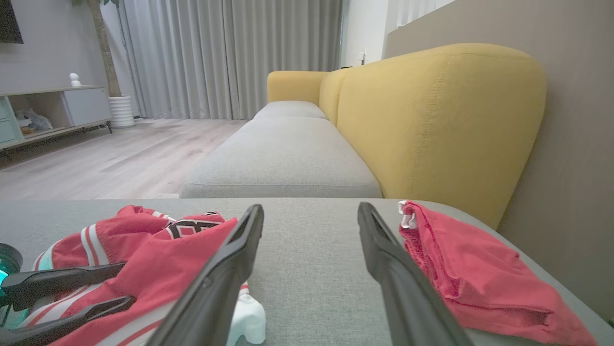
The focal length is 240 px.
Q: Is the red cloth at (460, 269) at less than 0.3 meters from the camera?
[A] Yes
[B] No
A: A
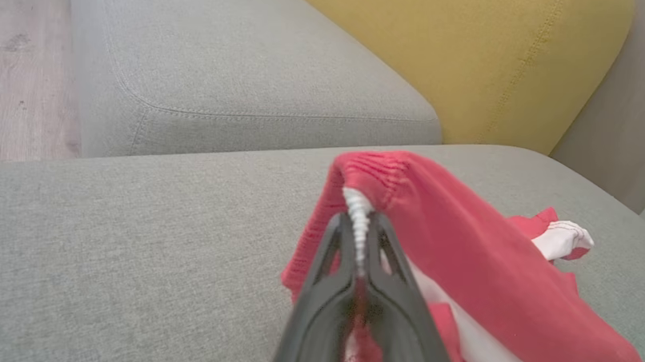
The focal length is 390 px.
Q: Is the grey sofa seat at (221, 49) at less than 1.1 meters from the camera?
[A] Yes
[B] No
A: A
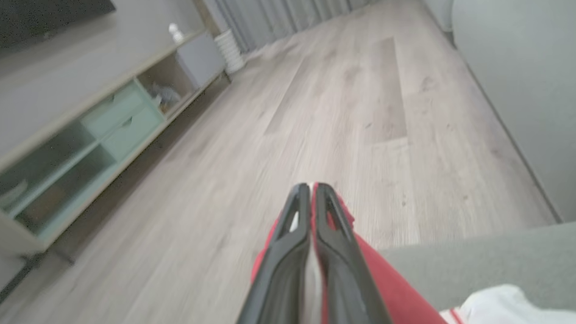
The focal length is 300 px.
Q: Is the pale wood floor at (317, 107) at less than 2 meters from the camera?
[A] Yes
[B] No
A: A
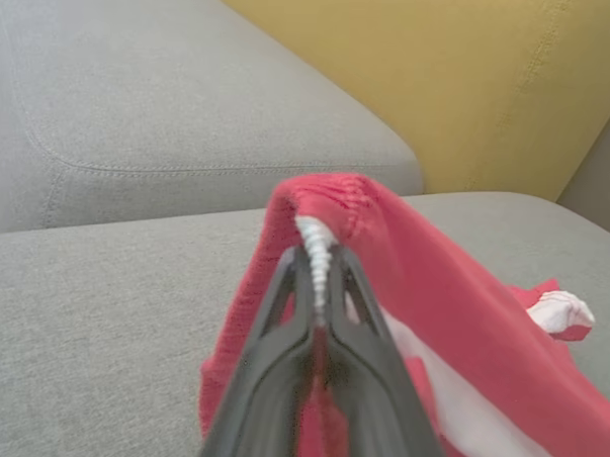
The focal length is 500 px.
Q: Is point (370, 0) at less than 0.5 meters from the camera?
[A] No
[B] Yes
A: A
